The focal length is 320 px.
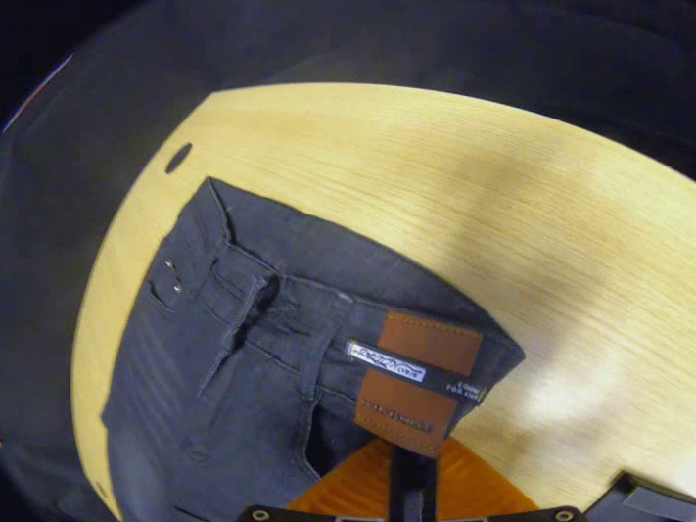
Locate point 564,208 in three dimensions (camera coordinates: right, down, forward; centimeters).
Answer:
(11.3, -3.7, 13.9)

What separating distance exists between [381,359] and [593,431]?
109mm

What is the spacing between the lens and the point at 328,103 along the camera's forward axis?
10.60 inches

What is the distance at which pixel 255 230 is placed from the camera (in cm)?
22.0

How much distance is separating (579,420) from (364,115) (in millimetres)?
277

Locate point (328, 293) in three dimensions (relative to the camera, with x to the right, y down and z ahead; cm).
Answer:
(-1.0, 1.8, 15.5)

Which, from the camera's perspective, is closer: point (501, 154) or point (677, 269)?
point (677, 269)

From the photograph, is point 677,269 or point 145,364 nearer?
point 677,269

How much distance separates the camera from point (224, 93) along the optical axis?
421mm

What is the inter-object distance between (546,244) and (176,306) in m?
0.262

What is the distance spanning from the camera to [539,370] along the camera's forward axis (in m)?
0.116

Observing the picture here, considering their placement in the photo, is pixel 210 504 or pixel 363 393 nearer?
pixel 363 393

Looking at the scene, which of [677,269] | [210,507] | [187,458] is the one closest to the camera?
[677,269]

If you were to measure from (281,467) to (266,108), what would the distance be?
1.243 ft

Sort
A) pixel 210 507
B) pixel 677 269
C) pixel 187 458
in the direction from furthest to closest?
1. pixel 187 458
2. pixel 210 507
3. pixel 677 269

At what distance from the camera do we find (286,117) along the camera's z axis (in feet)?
0.953

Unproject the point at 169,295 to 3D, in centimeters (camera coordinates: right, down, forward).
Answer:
(-15.8, 2.7, 24.4)

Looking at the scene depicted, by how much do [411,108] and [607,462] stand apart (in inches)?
11.41

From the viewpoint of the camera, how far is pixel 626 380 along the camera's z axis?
9.2cm

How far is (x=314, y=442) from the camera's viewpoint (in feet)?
0.414

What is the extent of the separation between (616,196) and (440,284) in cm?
12.0

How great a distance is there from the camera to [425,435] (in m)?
0.095

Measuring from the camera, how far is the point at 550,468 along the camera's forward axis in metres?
0.092
